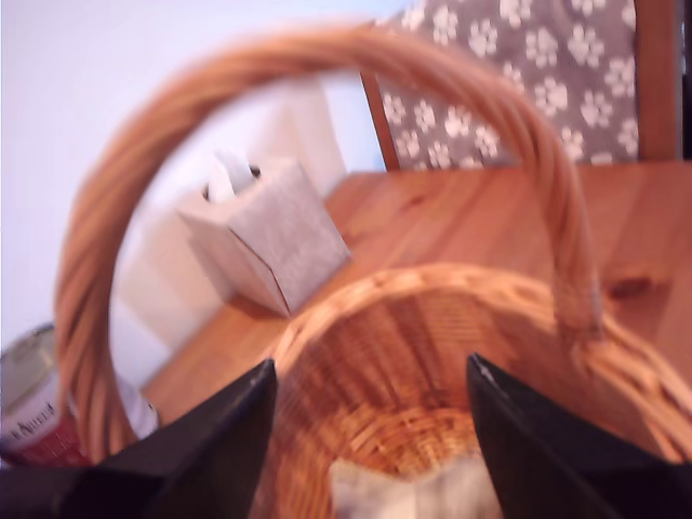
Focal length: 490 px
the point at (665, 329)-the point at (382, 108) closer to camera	The point at (665, 329).
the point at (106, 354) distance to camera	5.4 in.
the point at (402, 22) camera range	20.0 in.
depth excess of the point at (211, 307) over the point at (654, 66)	6.7 in.
